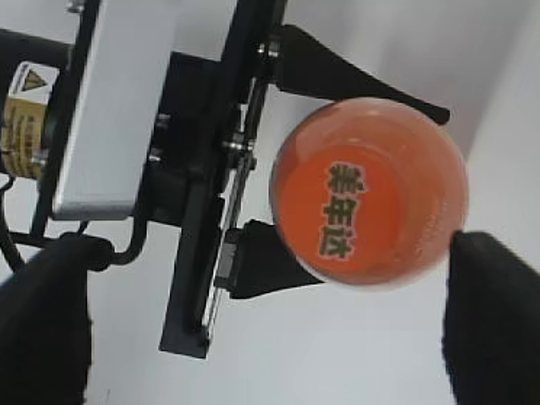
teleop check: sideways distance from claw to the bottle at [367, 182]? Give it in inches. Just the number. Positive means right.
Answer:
+0.9
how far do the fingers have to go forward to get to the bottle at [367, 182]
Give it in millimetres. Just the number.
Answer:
46
